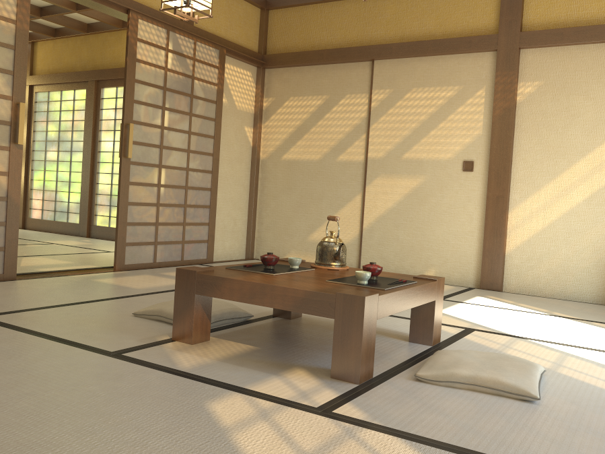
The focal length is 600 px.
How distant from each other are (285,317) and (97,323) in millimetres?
1074

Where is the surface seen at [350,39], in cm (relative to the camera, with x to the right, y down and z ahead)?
(51, -200, 635)

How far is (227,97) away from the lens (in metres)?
6.48

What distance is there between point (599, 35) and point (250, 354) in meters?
4.24

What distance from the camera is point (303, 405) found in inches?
82.2

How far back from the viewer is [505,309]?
447cm

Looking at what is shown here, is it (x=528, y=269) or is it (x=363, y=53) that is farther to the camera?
(x=363, y=53)

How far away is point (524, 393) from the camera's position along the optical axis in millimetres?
2294

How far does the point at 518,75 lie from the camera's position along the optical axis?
5.46 m

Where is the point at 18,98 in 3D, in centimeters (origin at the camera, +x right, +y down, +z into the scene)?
(-205, -93, 428)

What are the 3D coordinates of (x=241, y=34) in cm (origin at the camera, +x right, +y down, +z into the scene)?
(-67, -215, 660)

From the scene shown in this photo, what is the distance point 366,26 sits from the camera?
6249mm

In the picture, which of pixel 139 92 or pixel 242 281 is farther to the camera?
pixel 139 92

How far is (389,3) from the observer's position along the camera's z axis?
612 cm

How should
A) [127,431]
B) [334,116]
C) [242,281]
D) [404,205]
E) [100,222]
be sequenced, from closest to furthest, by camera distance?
[127,431] < [242,281] < [404,205] < [334,116] < [100,222]

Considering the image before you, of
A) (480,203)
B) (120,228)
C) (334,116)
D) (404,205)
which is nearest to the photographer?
(120,228)

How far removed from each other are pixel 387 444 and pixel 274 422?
1.19 ft

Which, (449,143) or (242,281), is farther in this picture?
(449,143)

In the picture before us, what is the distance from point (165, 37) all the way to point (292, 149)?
1931mm

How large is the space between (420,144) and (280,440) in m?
4.61

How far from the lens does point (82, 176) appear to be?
8.56 m

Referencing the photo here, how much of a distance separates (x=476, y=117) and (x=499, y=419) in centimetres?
410

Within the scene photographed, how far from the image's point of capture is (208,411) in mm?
1962
